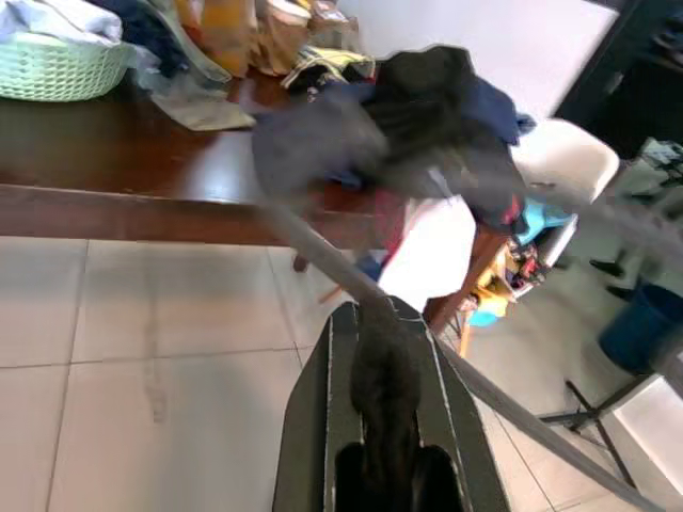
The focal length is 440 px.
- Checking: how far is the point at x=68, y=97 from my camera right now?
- 50.0 centimeters
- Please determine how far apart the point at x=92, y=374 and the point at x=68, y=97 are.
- 70.5 centimeters
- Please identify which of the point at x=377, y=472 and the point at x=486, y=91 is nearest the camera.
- The point at x=377, y=472
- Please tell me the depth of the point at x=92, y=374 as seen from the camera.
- 97.3 centimeters
